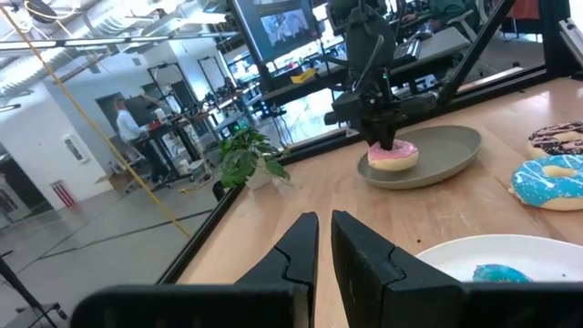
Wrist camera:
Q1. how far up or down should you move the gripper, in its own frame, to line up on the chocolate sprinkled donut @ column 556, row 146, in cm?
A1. down: 4.0

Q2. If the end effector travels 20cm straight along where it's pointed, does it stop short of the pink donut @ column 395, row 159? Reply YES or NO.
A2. YES

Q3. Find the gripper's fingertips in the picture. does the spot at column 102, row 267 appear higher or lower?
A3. lower

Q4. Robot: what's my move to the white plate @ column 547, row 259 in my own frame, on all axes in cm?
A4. right: 20.3; down: 10.1; forward: 10.8

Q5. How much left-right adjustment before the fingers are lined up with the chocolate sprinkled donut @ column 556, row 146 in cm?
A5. right: 30.2

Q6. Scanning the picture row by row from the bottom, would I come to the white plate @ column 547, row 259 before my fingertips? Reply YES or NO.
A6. YES

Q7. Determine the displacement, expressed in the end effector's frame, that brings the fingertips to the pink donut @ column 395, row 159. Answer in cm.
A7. right: 15.0; down: 9.3; forward: 34.8

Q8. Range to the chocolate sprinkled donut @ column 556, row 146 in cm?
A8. 34.9

